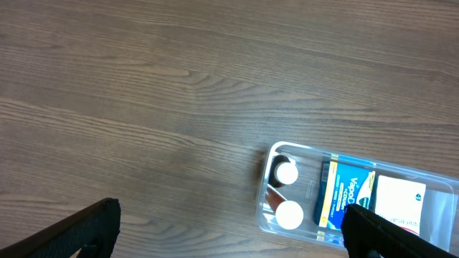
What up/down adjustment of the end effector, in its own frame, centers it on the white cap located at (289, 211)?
down: 14.5 centimetres
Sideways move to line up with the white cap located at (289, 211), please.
right: 7.3 centimetres
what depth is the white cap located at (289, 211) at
28.7 centimetres
